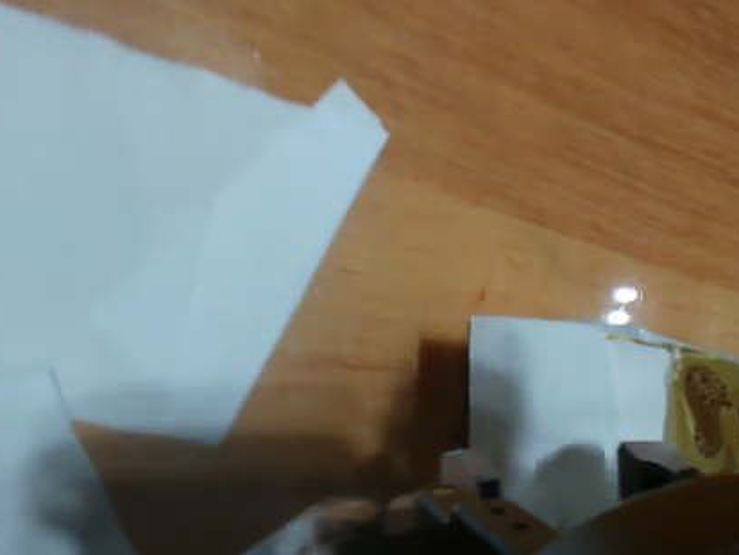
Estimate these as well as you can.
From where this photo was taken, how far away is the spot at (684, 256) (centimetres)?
33 cm.
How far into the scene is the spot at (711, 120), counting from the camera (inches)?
13 in.
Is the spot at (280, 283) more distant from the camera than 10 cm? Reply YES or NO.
YES.
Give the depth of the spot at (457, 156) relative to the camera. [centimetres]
30 cm.
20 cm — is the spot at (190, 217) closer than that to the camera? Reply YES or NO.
NO.
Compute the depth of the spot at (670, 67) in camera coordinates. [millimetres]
327 mm.
